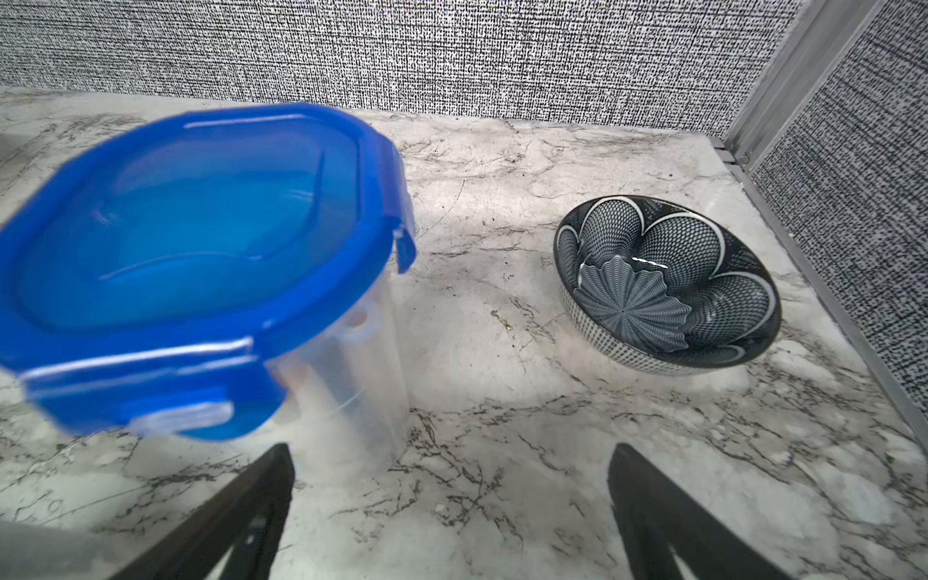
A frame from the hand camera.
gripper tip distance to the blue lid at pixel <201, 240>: 8.7cm
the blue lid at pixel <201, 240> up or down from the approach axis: up
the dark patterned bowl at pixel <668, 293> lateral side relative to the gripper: right
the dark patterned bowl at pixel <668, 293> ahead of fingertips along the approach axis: 12.4cm
